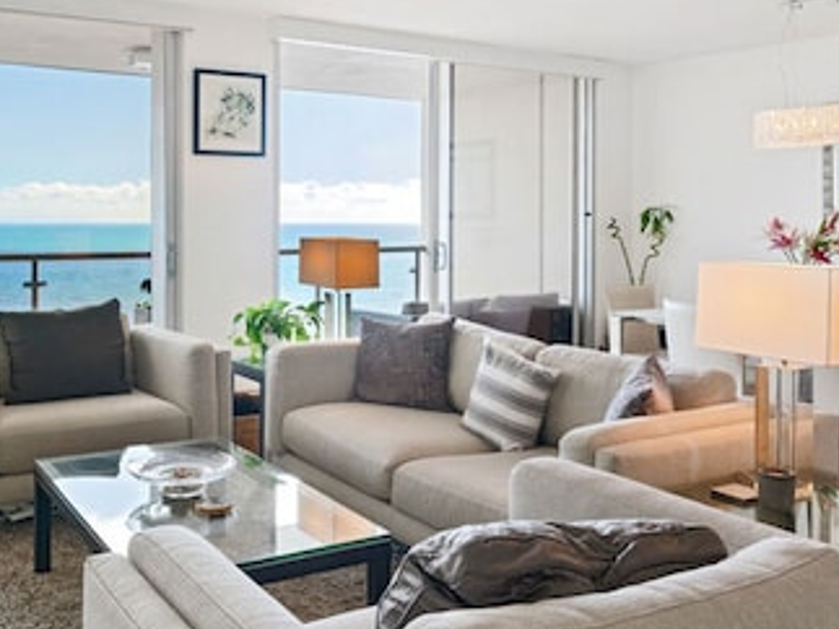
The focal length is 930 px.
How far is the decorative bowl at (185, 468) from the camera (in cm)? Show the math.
Opposite edges: (119, 469), (237, 465)
Real size ≈ 37.5 cm
Size in the image = √((237 - 119)² + (469 - 465)²) = 118 px
Depth = focal length · real size / size in the image = 930 · 37.5 / 118 = 295.6 cm
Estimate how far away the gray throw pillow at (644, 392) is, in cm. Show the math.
Opposite edges: (607, 408), (675, 408)
Real size ≈ 19.9 cm
Size in the image = 675 - 607 = 68 px
Depth = focal length · real size / size in the image = 930 · 19.9 / 68 = 272.2 cm
